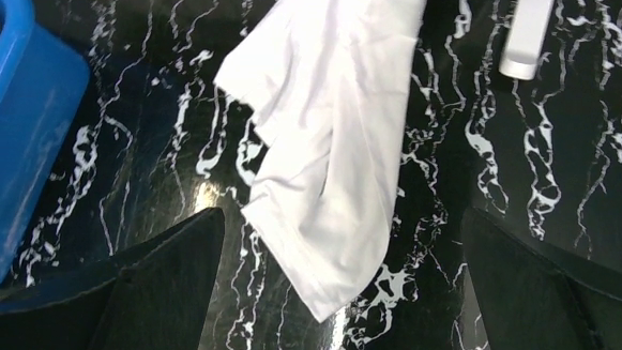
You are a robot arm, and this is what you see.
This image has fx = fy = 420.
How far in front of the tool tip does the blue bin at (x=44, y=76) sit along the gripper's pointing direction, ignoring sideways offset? about 20.1 centimeters
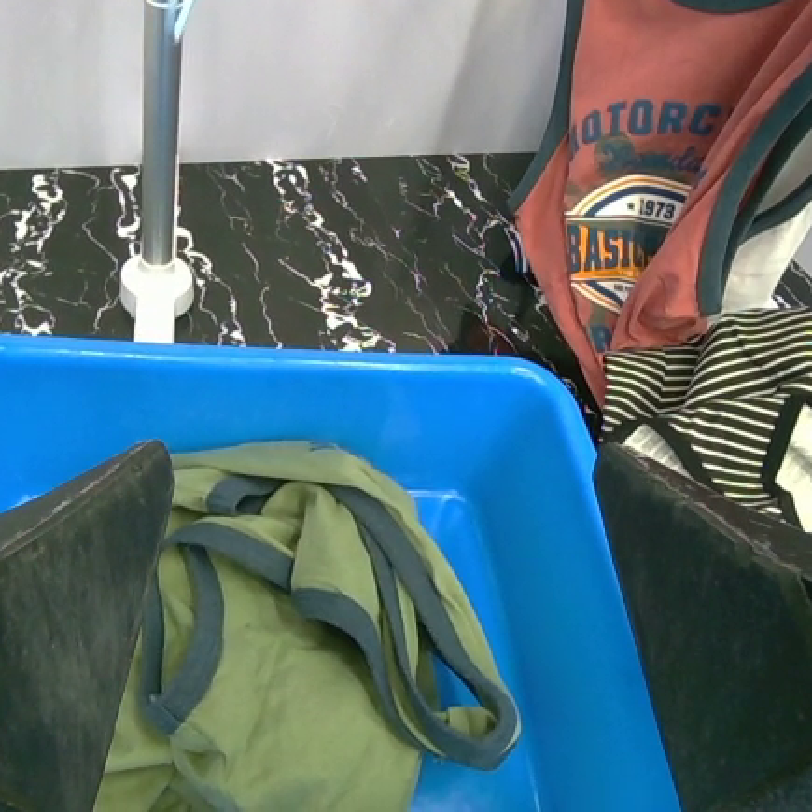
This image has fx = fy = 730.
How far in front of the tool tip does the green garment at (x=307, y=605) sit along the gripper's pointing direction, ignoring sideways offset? about 7.5 centimeters
